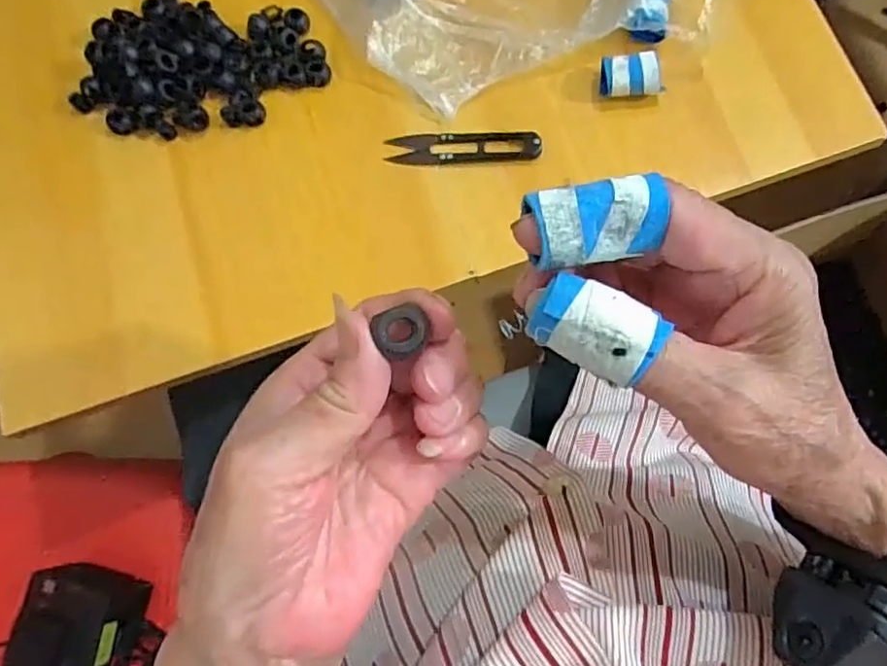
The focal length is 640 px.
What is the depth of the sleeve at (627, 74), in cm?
43.2
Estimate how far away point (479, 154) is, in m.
0.424
